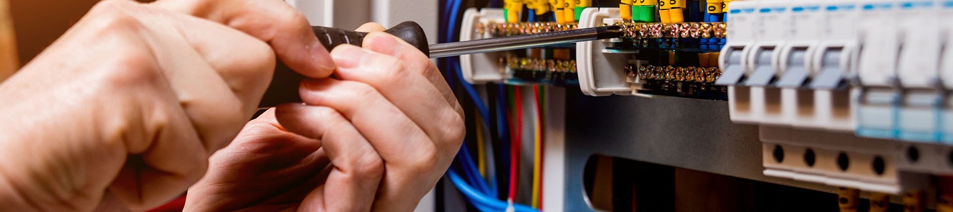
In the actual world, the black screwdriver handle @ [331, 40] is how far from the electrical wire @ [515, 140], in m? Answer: 0.222 m
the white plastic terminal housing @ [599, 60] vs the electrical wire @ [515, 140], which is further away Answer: Probably the electrical wire.
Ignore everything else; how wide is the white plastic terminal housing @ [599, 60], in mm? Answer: About 27 mm, judging by the image.
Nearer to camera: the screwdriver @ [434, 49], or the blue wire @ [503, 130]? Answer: Looks like the screwdriver.
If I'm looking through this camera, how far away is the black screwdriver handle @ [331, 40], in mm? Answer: Roughly 459 mm.
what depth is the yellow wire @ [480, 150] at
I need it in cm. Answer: About 66.3 cm from the camera.
